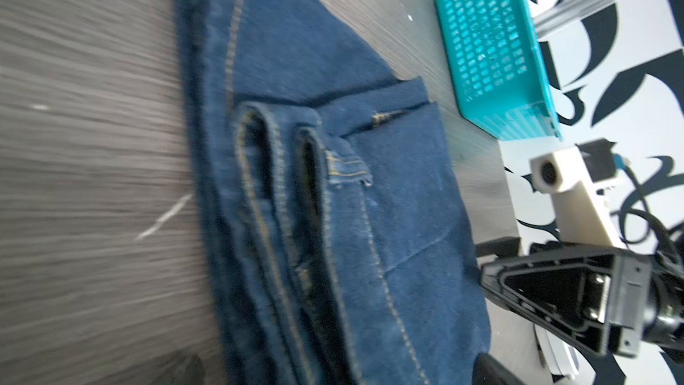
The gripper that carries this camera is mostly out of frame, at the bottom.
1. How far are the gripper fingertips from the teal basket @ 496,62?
422 mm.
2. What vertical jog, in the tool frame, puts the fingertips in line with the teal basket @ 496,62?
Up 87 mm.
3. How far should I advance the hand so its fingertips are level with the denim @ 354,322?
21 mm.
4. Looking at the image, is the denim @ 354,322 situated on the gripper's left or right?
Right.
